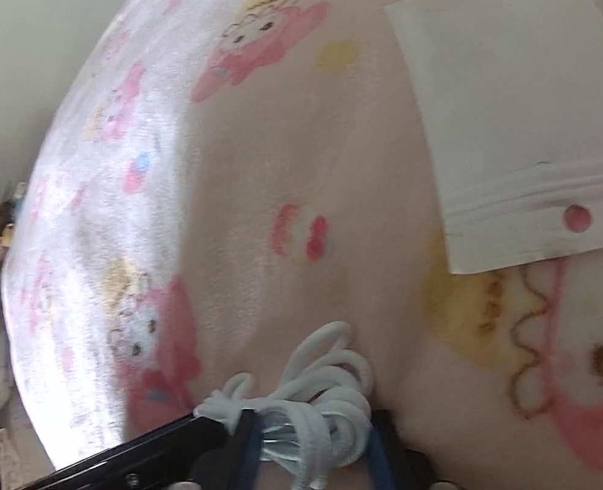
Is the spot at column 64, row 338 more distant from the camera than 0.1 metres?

yes

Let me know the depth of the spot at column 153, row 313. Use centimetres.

17.1 centimetres

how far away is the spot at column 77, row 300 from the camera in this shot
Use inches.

9.3 inches

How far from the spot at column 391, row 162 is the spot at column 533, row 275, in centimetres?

5.4 centimetres

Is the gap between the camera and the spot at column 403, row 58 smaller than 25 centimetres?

yes

